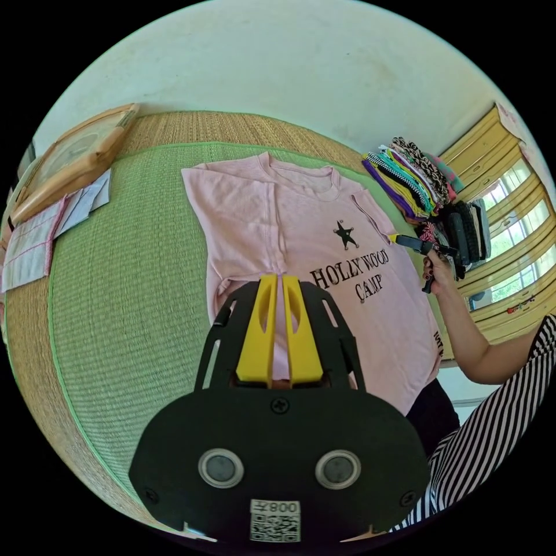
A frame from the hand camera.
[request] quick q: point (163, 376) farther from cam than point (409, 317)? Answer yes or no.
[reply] no
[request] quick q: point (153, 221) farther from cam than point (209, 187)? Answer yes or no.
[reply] no
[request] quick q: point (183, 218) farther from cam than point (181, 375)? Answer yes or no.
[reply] yes
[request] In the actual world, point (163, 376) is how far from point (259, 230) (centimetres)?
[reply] approx. 28.8 cm
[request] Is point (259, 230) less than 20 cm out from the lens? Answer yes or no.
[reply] no
